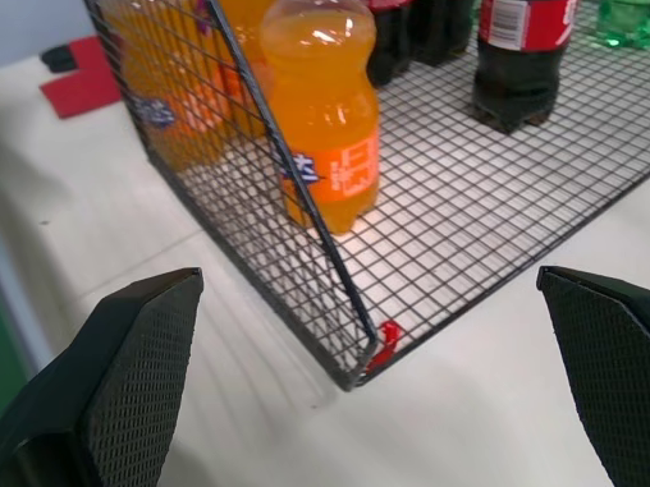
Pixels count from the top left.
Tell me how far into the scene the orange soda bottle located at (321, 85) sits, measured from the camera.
Depth: 0.246 metres.
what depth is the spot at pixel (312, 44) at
0.234 metres, roughly.
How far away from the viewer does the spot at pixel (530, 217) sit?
I'd say 0.306 metres.
